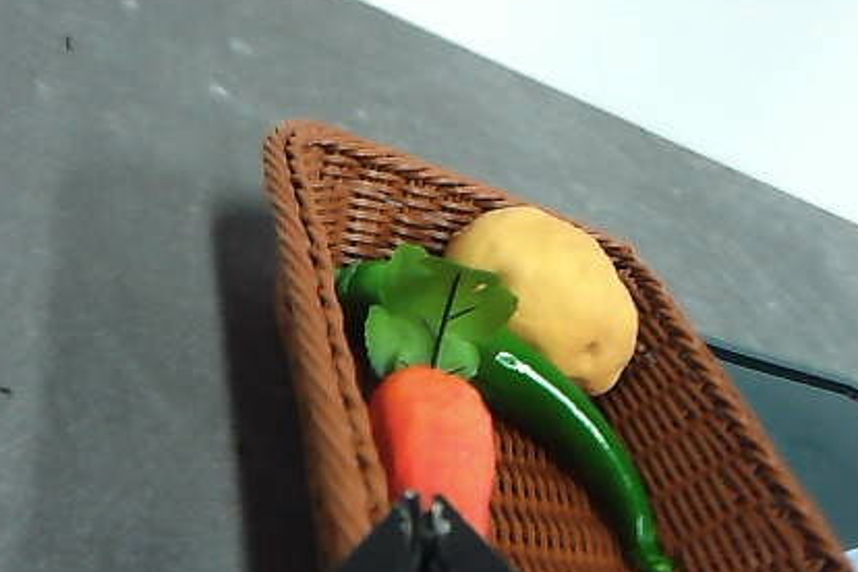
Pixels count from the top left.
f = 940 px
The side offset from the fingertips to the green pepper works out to 2 inches to the right.
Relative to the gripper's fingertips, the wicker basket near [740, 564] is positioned 4 inches to the right, 5 inches down and 7 inches forward.
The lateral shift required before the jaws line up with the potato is 2 inches to the right.
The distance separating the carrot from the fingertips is 6 inches.
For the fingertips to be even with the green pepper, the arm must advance 8 inches.
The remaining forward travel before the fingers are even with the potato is 9 inches.
